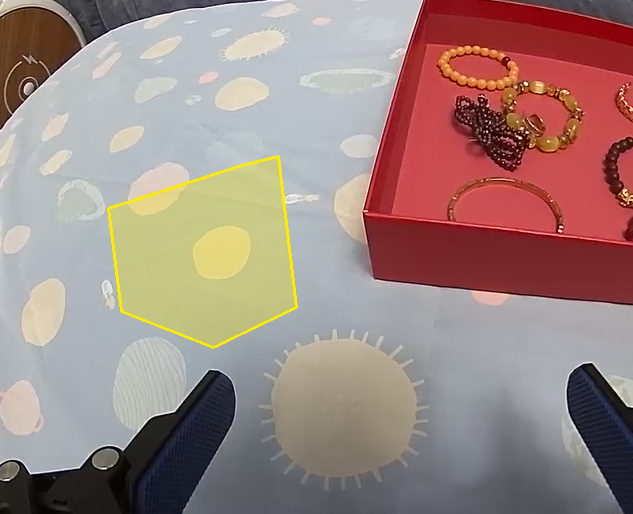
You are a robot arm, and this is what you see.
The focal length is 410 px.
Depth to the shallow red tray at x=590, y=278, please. Relative to the camera, the shallow red tray at x=590, y=278 sits at a depth of 0.146 m.
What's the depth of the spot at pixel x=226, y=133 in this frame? Measured from the camera, the spot at pixel x=226, y=133 is 0.278 m away.
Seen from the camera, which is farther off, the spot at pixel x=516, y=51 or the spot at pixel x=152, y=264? When the spot at pixel x=516, y=51 and the spot at pixel x=152, y=264 are compared by camera distance, the farther is the spot at pixel x=516, y=51.
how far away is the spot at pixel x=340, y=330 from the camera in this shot Seen from the camera, the spot at pixel x=340, y=330 lies at a depth of 0.181 m.
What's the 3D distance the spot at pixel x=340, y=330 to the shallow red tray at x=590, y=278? The vector from the spot at pixel x=340, y=330 to the shallow red tray at x=590, y=278 has a length of 0.113 m.
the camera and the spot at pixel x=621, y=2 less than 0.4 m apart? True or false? False
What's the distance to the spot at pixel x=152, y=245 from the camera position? The spot at pixel x=152, y=245 appears at a camera distance of 0.231 m.
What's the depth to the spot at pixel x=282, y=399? The z-distance from the camera to the spot at pixel x=282, y=399 is 0.168 m.
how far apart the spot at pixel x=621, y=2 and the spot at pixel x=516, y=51 In the real scene, the spot at pixel x=621, y=2 and the spot at pixel x=516, y=51 are separated by 0.595 m, point to point.
